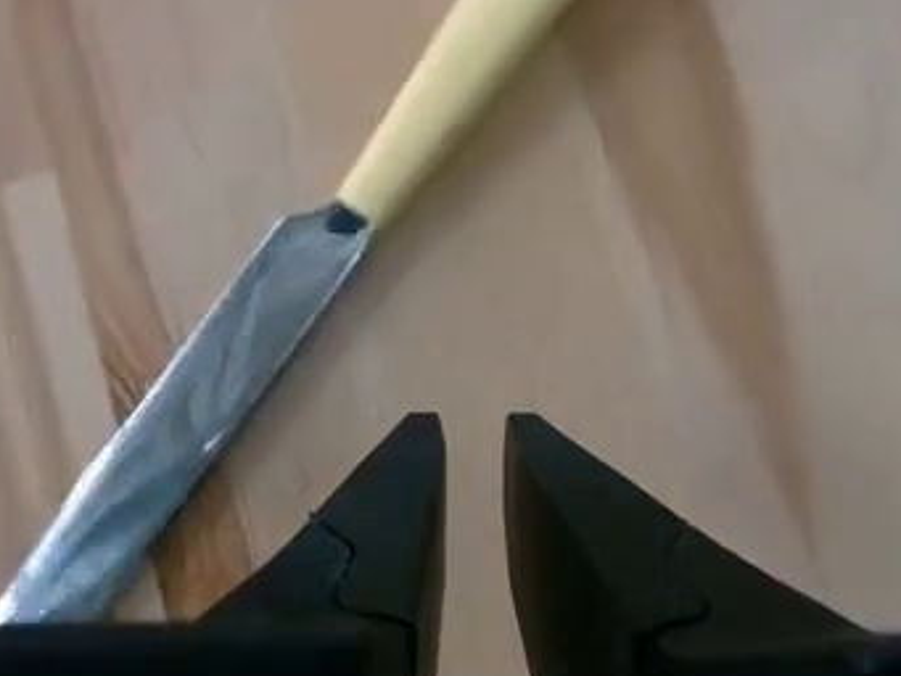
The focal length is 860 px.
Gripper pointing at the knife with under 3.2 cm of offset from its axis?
Nope
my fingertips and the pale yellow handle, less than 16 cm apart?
Yep
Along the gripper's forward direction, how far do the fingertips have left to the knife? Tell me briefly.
Still 3.2 cm.
